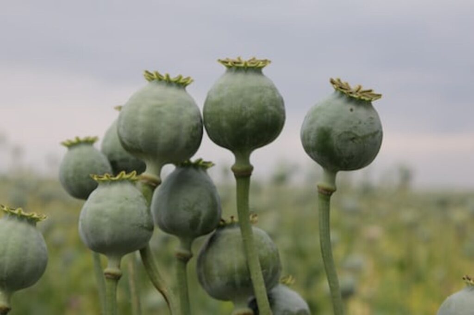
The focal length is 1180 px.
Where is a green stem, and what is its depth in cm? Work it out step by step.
Position in the image: (247, 232)
Edge pixels: (237, 155), (261, 314)
Span in the image = √((261 − 237)² + (314 − 155)²) = 161 px
Actual span ≈ 8.3 cm
Distance from the camera = focal length × actual span / span in the image = 1180 × 8.3 / 161 = 60.8 cm
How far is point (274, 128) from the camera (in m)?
0.61
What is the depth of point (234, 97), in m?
0.60
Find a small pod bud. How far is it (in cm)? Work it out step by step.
Position in the image: (115, 217)
Edge pixels: (113, 259), (121, 172)
Span in the image = √((121 − 113)² + (259 − 172)²) = 87 px
Actual span ≈ 4.5 cm
Distance from the camera = focal length × actual span / span in the image = 1180 × 4.5 / 87 = 61.0 cm
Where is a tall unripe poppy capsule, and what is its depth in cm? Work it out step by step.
Position in the image: (160, 123)
Edge pixels: (152, 180), (167, 74)
Span in the image = √((167 − 152)² + (180 − 74)²) = 107 px
Actual span ≈ 5.6 cm
Distance from the camera = focal length × actual span / span in the image = 1180 × 5.6 / 107 = 61.8 cm
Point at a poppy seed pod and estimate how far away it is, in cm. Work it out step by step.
Position in the image: (243, 108)
Edge pixels: (242, 160), (247, 60)
Span in the image = √((247 − 242)² + (160 − 60)²) = 100 px
Actual span ≈ 5.2 cm
Distance from the camera = focal length × actual span / span in the image = 1180 × 5.2 / 100 = 61.4 cm
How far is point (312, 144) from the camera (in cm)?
62.3
